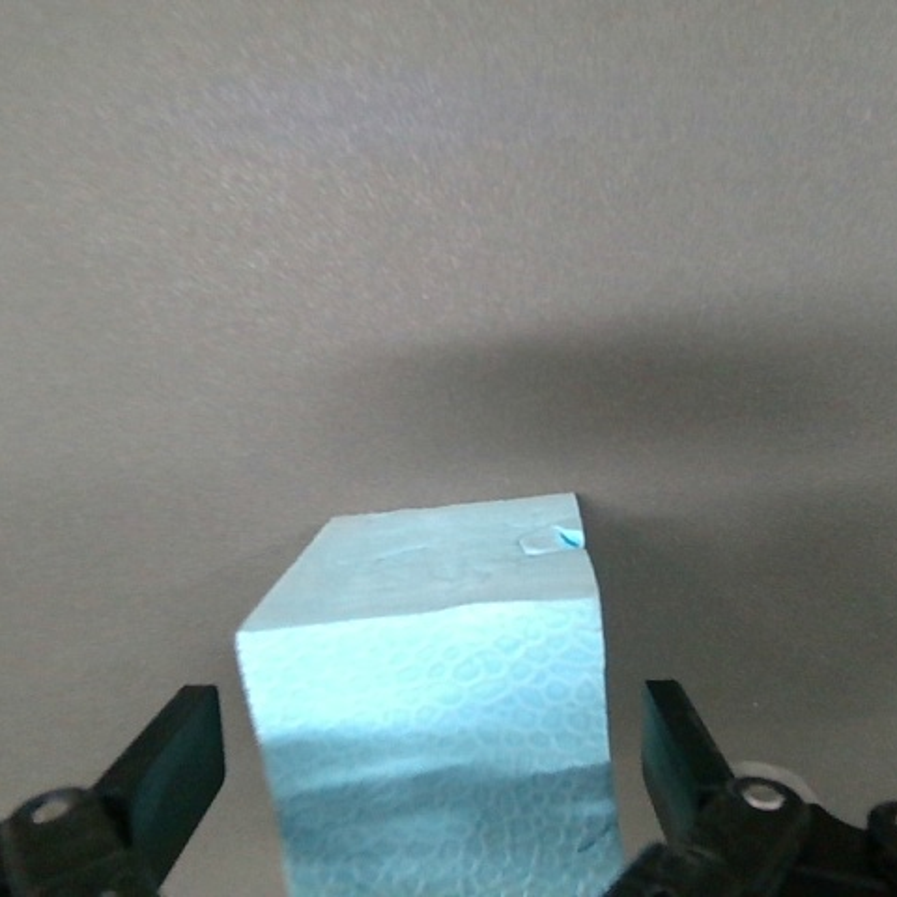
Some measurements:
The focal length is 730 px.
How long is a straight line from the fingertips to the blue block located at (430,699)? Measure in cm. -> It's 5.4 cm.
